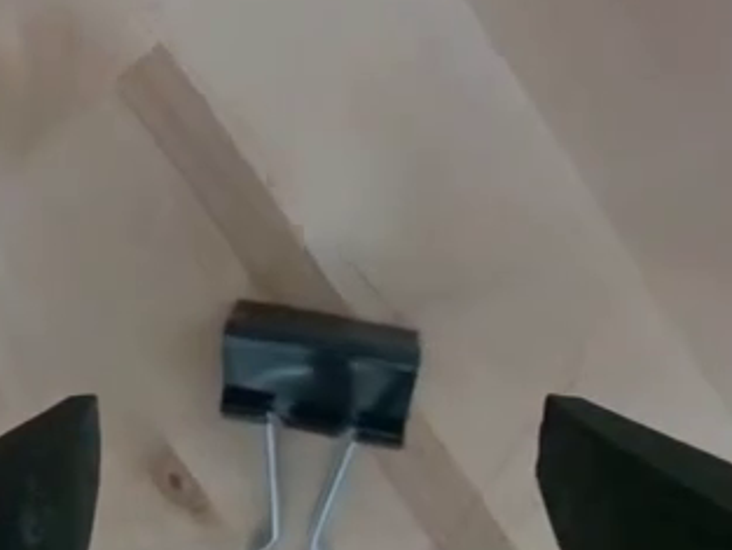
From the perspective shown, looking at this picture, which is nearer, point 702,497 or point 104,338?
point 702,497

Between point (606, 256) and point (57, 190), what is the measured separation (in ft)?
0.317

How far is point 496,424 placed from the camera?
0.458 ft

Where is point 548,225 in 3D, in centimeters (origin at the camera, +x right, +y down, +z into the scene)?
(3.0, -0.8, 13.3)

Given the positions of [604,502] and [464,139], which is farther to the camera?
[464,139]

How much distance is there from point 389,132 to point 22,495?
3.30 inches

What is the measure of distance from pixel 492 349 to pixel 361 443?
2.8cm

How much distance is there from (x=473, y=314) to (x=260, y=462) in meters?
0.048

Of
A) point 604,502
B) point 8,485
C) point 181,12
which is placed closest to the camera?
point 8,485

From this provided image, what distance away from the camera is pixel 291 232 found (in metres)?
0.134

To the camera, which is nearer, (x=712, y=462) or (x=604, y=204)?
(x=712, y=462)

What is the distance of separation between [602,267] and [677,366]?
21 millimetres

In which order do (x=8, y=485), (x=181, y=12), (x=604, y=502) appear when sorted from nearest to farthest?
1. (x=8, y=485)
2. (x=604, y=502)
3. (x=181, y=12)

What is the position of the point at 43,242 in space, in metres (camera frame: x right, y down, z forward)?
(-0.060, -0.006, 0.136)

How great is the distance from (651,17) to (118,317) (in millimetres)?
103

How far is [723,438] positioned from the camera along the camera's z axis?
139mm

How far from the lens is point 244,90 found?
130mm

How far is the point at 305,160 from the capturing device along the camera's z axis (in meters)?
0.132

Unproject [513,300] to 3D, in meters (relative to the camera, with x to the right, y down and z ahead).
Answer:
(0.025, 0.004, 0.136)

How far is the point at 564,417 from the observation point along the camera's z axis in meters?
0.103

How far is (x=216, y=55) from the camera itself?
12.9 centimetres

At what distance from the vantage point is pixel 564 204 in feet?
0.435

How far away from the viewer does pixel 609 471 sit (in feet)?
0.304
